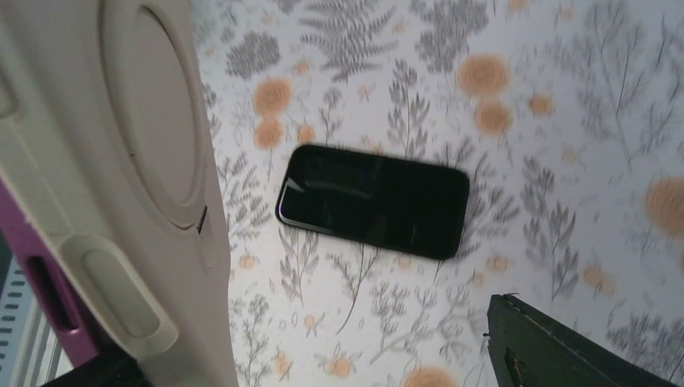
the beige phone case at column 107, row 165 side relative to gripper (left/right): left
